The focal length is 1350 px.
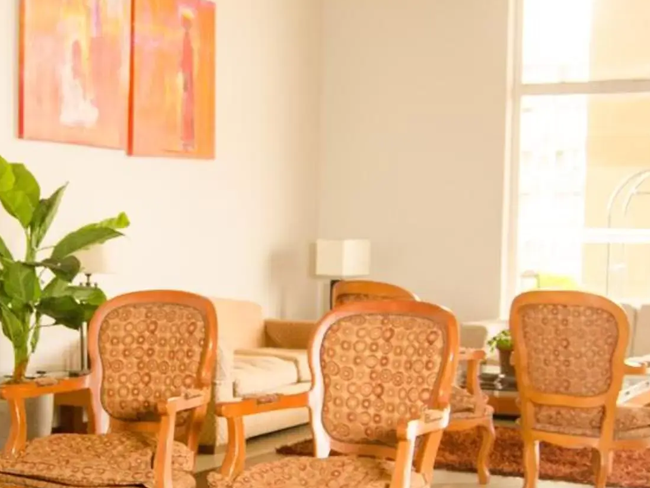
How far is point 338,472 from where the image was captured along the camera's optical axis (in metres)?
4.48

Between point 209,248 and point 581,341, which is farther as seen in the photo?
point 209,248

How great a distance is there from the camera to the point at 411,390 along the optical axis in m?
4.75

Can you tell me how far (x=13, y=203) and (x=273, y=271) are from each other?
3.84m

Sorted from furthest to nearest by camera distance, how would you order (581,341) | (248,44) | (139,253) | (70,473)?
(248,44), (139,253), (581,341), (70,473)

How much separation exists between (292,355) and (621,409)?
2.37 meters

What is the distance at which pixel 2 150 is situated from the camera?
7.04 metres

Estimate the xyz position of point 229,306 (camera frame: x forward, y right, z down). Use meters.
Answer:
(8.47, -0.60, 0.39)

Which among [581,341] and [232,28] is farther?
[232,28]

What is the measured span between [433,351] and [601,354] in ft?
6.10

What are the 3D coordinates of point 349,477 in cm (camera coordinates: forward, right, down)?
(442, 8, 76)

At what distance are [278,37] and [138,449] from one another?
18.9 ft

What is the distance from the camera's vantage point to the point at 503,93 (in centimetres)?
1045

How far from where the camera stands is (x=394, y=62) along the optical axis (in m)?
10.7

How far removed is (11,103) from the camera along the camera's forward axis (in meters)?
7.12

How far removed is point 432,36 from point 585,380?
4797 mm

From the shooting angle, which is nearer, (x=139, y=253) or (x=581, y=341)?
(x=581, y=341)

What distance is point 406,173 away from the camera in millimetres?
10700

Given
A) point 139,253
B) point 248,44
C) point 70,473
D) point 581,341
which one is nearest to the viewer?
point 70,473

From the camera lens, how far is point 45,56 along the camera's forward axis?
7.36 metres

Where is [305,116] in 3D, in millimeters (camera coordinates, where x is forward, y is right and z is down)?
(10648, -163, -981)

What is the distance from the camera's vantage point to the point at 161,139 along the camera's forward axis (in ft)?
27.6

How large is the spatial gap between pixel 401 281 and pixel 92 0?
3.92 m
